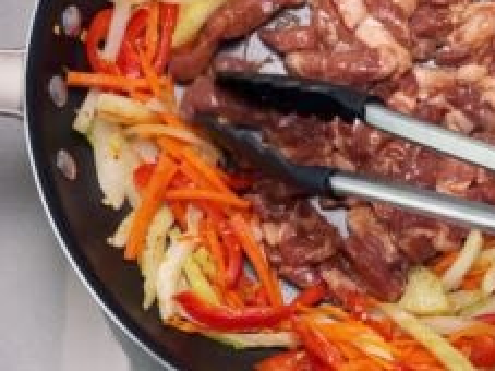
> i need the depth for the pork slice at pixel column 234, row 25
Approx. 0.756 m
> i need the depth for the red bell pepper strip at pixel column 232, row 315
Approx. 0.725 m
> i need the depth for the carrot strip at pixel column 149, row 206
Approx. 0.734 m
> i need the depth for the metal tongs
Approx. 0.633 m
> I'm about to grab the red bell pepper strip at pixel column 232, row 315. How wide is it?
Approx. 0.009 m
> Give an estimate of the overall length of the red bell pepper strip at pixel column 232, row 315.
Approx. 0.045 m
